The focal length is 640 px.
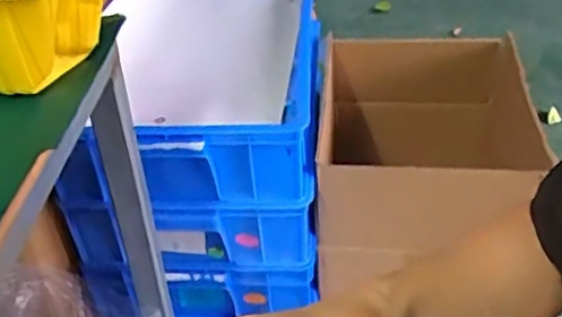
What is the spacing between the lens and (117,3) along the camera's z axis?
1.20 metres

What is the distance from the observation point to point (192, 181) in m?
0.93

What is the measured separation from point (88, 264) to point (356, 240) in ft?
1.49

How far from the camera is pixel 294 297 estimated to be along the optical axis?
3.662ft

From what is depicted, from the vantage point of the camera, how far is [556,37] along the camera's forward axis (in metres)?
2.18

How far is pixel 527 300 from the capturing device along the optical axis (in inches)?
14.09

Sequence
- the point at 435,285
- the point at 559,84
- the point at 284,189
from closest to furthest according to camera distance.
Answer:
the point at 435,285
the point at 284,189
the point at 559,84

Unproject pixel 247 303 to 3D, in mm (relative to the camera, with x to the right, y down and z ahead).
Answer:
(-59, 253, 1107)

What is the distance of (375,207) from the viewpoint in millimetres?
1020

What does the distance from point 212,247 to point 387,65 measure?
58.8 centimetres

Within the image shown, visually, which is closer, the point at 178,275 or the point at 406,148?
the point at 178,275

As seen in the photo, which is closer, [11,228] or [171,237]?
[11,228]

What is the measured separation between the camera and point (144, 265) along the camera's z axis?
0.95 meters

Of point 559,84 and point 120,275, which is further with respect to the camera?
point 559,84

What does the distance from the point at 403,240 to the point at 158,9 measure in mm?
626

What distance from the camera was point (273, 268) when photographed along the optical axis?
1.03 m

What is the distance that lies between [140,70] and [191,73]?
11.0cm

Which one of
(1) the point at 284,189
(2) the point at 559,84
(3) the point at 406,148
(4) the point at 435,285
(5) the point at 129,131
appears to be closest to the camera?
(4) the point at 435,285

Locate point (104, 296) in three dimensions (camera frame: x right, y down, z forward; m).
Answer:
(-0.284, 0.221, 1.026)

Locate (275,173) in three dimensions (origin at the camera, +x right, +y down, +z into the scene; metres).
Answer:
(-0.008, 0.022, 0.927)

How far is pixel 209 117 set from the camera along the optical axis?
4.213 feet

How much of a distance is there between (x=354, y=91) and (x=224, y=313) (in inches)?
21.43

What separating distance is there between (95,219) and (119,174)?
0.15 meters
